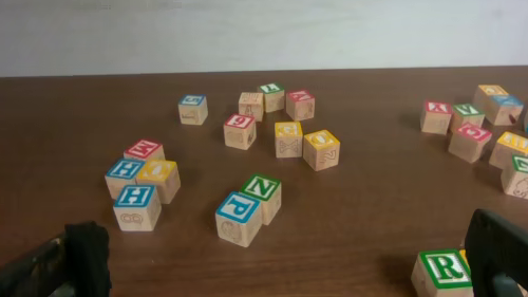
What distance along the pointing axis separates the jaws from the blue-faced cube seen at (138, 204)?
16.3 cm more.
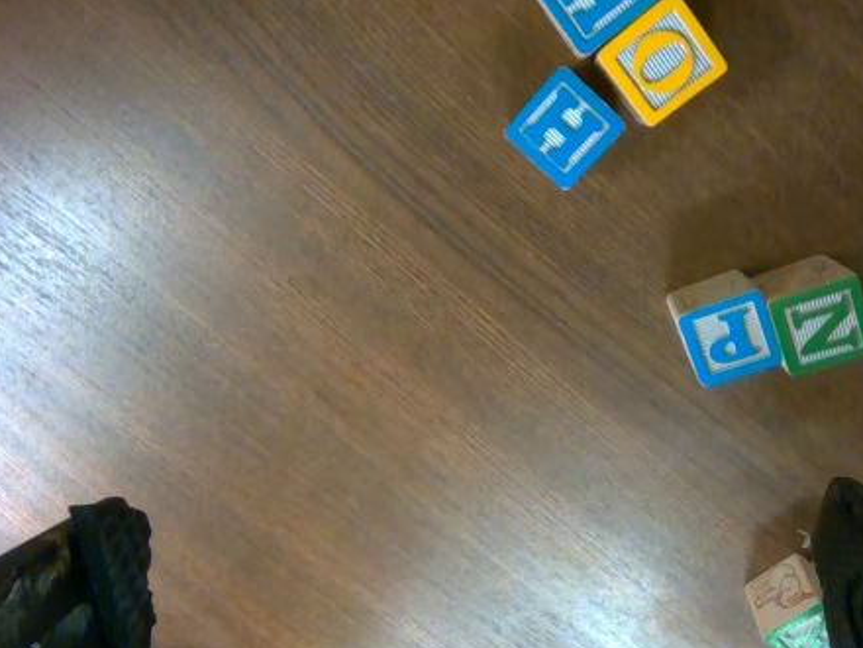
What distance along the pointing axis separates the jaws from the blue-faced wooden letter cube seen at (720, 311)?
13.0 cm more.
